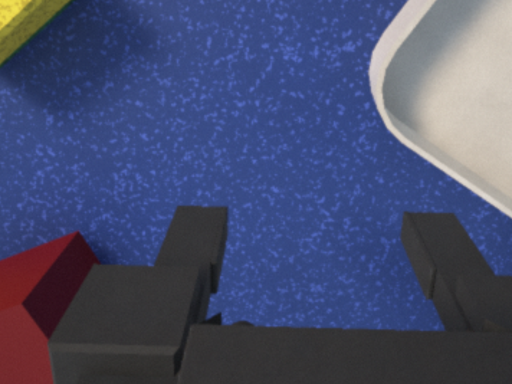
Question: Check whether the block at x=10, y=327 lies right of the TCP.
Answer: No

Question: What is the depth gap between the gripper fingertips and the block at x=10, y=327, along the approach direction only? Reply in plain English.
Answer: Along where the gripper points, the separation between its tips and the block at x=10, y=327 is 2.3 centimetres.

